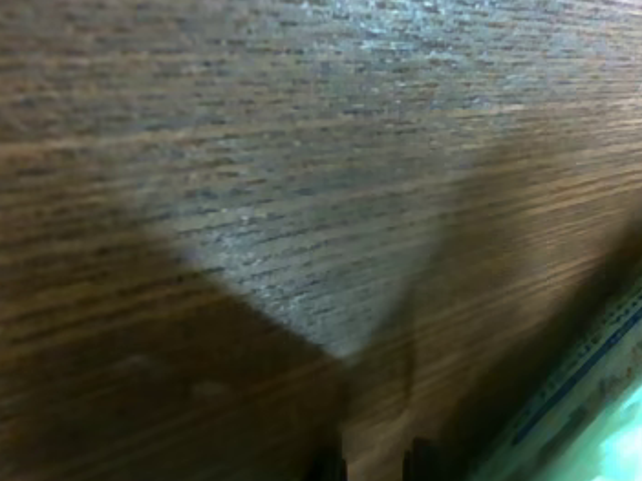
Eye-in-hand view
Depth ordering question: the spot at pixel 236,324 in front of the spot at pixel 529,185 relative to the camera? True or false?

True

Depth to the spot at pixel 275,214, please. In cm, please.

In this image, the depth of the spot at pixel 275,214 is roughly 6.2 cm.

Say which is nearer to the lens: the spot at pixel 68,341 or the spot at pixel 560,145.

Of the spot at pixel 68,341 and the spot at pixel 560,145, the one in front from the camera's view is the spot at pixel 68,341.

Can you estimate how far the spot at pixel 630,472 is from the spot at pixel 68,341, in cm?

The distance from the spot at pixel 68,341 to the spot at pixel 630,472 is 9.6 cm.

